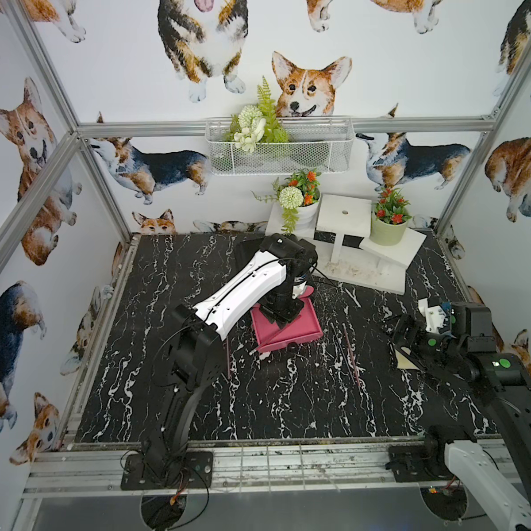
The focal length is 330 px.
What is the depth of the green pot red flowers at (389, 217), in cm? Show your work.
Edges: (372, 212), (406, 222)
Real size ≈ 9.6 cm
Size in the image = sqrt((406 - 372)^2 + (222 - 212)^2) = 35 px
Distance from the camera = focal length * real size / size in the image = 330 * 9.6 / 35 = 90.5 cm
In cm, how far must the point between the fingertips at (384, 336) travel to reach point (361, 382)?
19.4
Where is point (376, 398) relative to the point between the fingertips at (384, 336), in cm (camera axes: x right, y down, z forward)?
1.1, 18.4, 9.4
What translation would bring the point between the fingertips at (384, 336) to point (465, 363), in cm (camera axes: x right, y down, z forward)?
6.2, -0.2, -21.3
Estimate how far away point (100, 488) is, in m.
0.737
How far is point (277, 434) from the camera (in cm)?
80.3
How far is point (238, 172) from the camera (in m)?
0.927
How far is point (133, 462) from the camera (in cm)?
75.7
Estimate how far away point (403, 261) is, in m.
0.951
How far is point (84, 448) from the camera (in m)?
0.801
